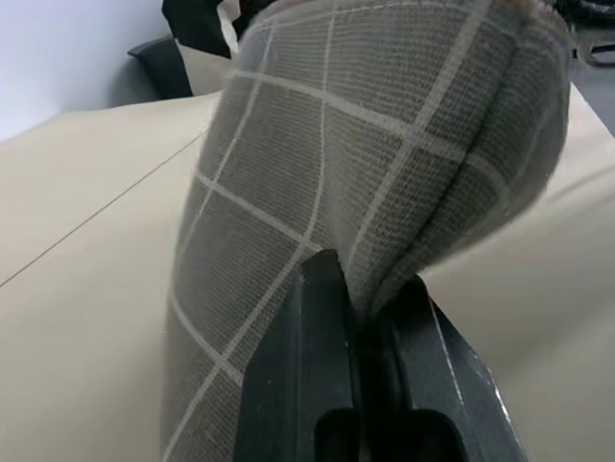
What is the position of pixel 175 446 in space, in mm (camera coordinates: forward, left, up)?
(121, 34, -55)

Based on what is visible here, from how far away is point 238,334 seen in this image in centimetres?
11.1

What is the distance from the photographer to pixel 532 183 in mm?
74

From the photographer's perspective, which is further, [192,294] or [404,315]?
[192,294]

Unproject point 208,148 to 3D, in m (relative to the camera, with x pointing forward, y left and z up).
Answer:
(0.158, 0.033, 0.027)

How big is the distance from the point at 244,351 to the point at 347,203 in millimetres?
50

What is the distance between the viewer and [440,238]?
0.068 metres

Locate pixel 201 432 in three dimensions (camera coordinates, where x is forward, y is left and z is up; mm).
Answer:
(112, 25, -48)

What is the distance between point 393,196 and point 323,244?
3.4cm

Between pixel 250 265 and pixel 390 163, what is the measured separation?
0.056 m

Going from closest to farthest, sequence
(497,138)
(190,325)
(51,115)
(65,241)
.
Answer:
(497,138), (190,325), (65,241), (51,115)

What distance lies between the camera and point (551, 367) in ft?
0.554

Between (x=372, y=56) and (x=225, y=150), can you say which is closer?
(x=372, y=56)

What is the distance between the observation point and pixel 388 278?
0.229ft

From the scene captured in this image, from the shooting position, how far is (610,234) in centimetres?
23.0

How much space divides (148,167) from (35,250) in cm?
13.8

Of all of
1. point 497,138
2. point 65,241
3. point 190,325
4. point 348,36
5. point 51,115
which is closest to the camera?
point 497,138

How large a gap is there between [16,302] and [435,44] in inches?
12.04

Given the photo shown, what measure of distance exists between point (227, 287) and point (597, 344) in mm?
142

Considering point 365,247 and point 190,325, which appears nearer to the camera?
point 365,247

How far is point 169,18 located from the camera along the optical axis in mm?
748

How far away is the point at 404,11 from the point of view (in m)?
0.075

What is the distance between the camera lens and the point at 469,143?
64 millimetres
